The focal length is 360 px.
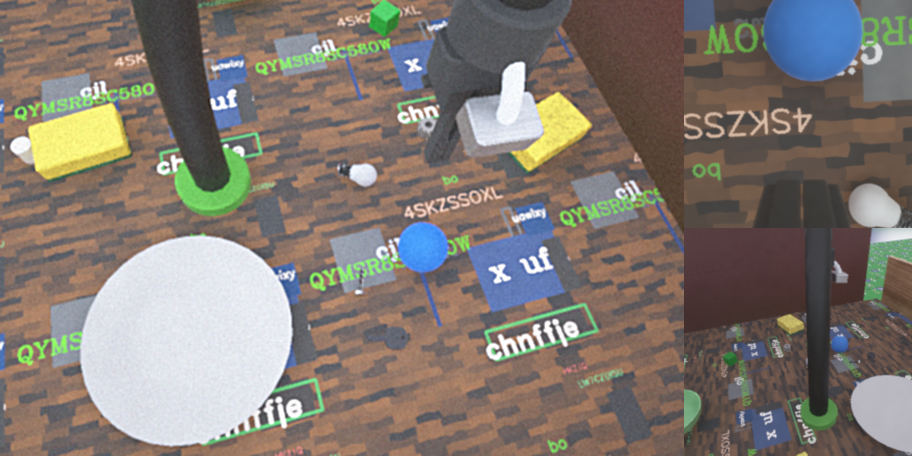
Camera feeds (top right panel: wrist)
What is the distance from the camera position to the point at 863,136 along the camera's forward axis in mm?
245

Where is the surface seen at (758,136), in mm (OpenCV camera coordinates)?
(-27, 15, 242)

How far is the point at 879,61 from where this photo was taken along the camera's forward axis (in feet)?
0.775

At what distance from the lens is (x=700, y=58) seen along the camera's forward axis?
23.2 cm

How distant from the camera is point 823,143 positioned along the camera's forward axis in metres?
0.245

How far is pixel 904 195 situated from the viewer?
254mm

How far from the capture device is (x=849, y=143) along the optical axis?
246 mm

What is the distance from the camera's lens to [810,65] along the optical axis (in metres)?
0.186

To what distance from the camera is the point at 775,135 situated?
24.3 cm

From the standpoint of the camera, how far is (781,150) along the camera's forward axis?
24.5 cm
